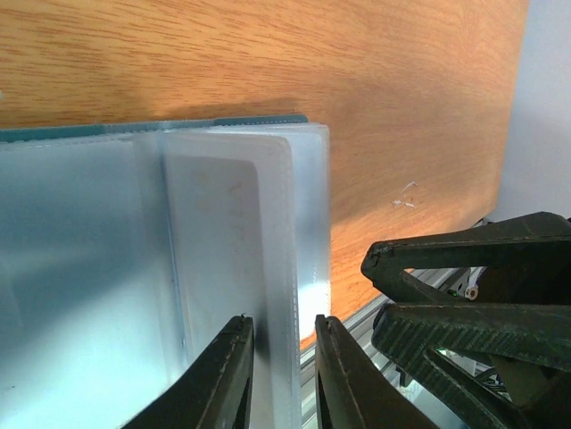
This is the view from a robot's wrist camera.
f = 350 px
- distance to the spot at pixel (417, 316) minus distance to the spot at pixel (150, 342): -31 mm
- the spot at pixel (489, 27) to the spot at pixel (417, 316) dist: 407 mm
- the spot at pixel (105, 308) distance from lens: 117 mm
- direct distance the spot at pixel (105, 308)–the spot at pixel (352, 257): 163 mm
